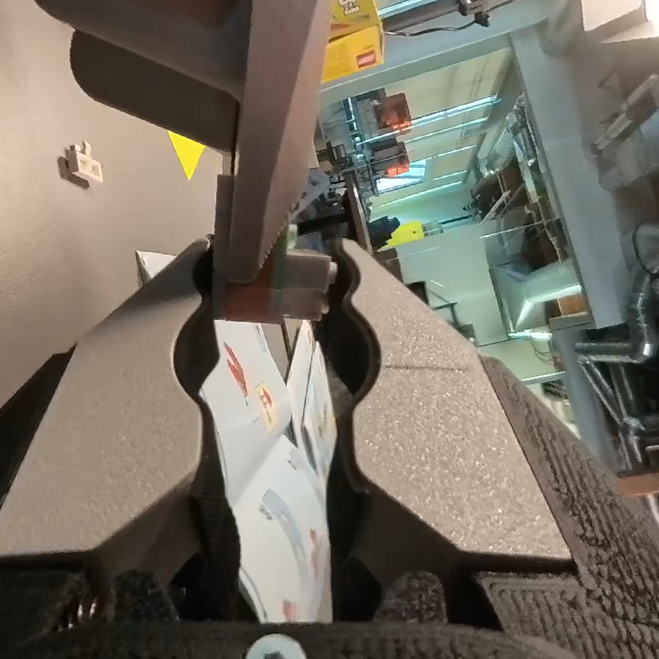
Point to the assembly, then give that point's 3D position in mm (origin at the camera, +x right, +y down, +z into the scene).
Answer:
(295, 280), at (-9, -11, 119)

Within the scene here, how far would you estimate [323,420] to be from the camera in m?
0.56

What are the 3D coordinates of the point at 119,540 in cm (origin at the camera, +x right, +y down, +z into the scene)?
(-2.6, 2.5, 6.5)

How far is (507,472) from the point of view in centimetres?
7.8

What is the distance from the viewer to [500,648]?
0.182 feet

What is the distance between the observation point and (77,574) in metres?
0.06

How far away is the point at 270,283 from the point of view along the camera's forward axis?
11.8 centimetres

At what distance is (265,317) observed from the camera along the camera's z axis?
12.1 centimetres

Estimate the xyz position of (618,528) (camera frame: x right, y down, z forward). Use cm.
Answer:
(3.5, 2.4, 7.2)

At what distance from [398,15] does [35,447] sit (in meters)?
0.84

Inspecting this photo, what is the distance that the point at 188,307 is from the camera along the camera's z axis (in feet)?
0.34

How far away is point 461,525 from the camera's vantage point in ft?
0.23

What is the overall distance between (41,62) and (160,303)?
140 millimetres

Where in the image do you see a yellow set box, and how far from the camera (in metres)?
(354,25), 0.412 metres
